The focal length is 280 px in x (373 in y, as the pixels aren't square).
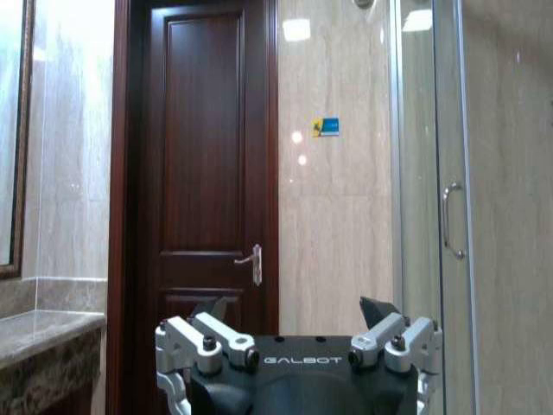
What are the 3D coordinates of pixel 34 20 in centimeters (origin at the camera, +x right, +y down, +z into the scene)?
(-121.4, -71.5, 140.1)

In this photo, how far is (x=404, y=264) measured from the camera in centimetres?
117.9

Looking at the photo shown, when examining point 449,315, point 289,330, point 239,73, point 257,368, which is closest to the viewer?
point 257,368

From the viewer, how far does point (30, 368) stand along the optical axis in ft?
3.247

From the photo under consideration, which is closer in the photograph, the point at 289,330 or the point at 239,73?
the point at 289,330

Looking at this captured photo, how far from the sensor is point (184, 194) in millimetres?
1447

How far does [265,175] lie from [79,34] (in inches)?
45.83

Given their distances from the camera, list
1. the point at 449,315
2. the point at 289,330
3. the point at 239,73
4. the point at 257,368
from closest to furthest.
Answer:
the point at 257,368, the point at 449,315, the point at 289,330, the point at 239,73

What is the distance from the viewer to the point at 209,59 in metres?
1.493

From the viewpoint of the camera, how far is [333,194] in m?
1.280

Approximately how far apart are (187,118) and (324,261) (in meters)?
0.897

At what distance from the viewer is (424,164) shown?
1143 mm

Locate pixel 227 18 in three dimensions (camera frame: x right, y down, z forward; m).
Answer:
(-0.271, -0.775, 1.500)

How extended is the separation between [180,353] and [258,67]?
144.4cm

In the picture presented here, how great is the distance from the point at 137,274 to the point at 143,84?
764 mm

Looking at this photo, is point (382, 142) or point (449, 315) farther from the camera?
point (382, 142)

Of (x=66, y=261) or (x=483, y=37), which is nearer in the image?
(x=483, y=37)

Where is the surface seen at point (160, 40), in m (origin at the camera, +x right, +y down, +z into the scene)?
(-0.647, -0.705, 1.534)

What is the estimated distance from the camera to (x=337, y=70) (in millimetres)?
1327

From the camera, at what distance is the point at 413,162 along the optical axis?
1201mm

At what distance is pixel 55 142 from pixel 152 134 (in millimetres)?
482

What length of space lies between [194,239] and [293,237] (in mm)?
511

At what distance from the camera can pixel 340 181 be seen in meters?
1.282
